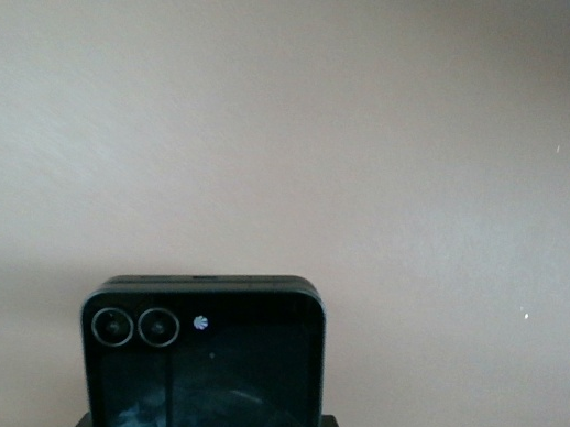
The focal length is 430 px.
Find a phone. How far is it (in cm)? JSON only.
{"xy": [205, 365], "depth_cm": 12.6}
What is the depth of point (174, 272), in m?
0.27
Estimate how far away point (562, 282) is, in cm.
34.1
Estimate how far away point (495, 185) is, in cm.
31.4
